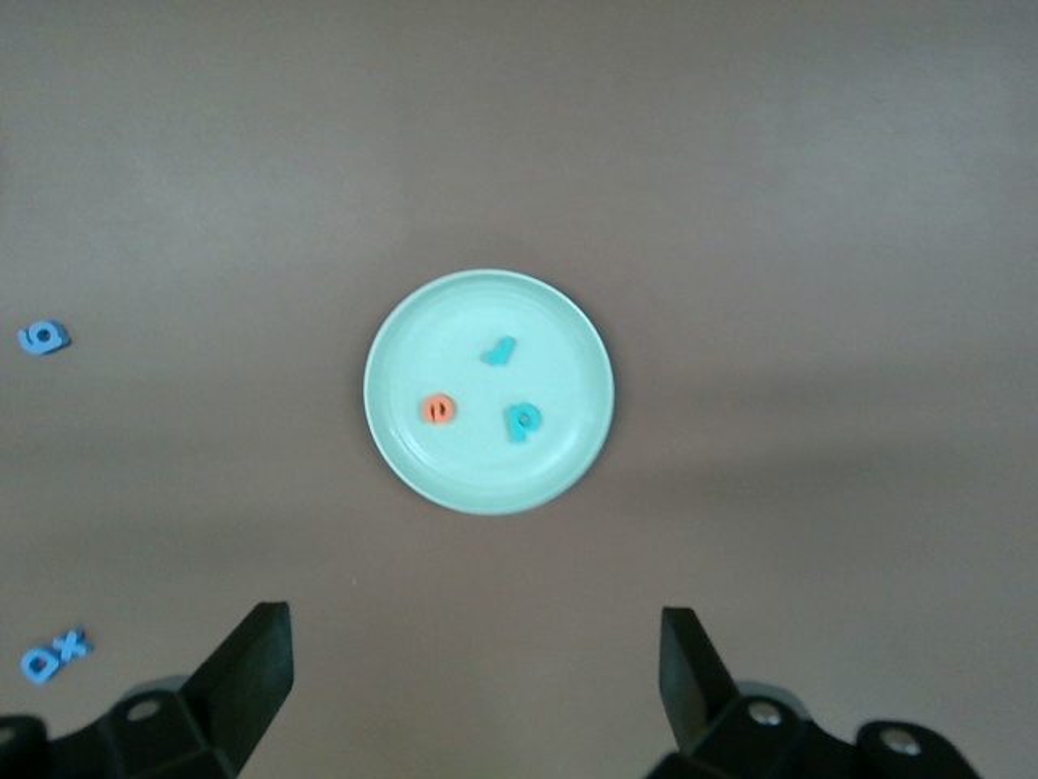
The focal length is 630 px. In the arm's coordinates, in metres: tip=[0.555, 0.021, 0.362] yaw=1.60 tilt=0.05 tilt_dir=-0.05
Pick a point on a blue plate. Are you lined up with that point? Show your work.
Blue plate: pixel (488, 374)
Spot straight below the gripper: (507, 392)
Offset right in the image ≈ -0.016 m
Offset up in the image ≈ 0.015 m
Image right, in the arm's axes = (cos(yaw), sin(yaw)) = (cos(1.60), sin(1.60)) = (-0.029, 1.000)
Image up, in the arm's axes = (-sin(yaw), cos(yaw)) = (-1.000, -0.029)
Move = offset right · image right + offset up · image up = -0.016 · (-0.029, 1.000) + 0.015 · (-1.000, -0.029) = (-0.015, -0.016) m
New position = tip + move = (0.555, 0.021) + (-0.015, -0.016) = (0.540, 0.005) m
Distance to move = √((-0.015)² + (-0.016)²) = 0.022 m
Lined up (within 0.02 m)? 0.022 ≥ 0.02, so no
